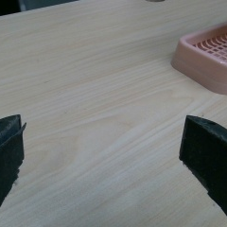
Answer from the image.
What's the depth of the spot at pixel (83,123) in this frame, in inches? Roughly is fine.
That's 8 inches.
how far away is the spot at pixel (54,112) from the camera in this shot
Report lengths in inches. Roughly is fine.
8 inches from the camera.
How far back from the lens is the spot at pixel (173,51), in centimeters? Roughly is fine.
31 centimeters or so.
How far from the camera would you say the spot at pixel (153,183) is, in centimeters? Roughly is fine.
The depth is 16 centimeters.
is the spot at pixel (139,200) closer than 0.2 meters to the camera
Yes
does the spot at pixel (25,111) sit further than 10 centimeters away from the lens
Yes
